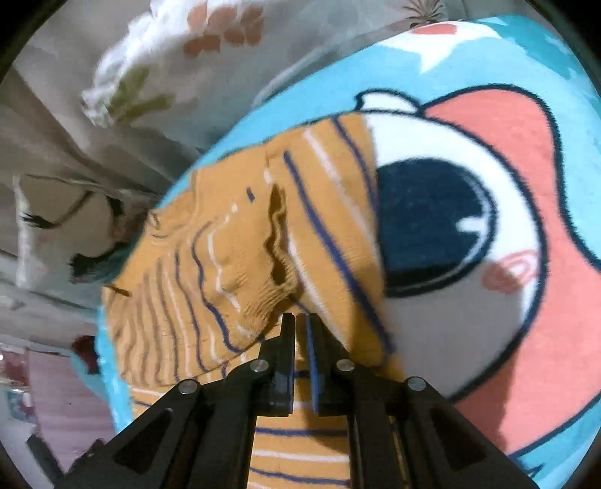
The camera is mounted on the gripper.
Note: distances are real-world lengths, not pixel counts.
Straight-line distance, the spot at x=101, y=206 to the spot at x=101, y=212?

1.0 cm

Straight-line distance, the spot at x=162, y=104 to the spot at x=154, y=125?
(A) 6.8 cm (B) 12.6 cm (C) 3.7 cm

C

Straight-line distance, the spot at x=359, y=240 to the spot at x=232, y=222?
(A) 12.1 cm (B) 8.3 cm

B

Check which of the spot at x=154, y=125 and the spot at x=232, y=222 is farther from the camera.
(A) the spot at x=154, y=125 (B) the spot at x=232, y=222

A

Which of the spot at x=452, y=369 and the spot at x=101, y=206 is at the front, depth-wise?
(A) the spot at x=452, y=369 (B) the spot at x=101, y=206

A

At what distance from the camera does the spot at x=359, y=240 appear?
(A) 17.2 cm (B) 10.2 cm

B

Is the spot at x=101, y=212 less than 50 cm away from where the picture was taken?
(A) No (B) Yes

B

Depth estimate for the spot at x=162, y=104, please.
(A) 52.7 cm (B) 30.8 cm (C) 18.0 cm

C

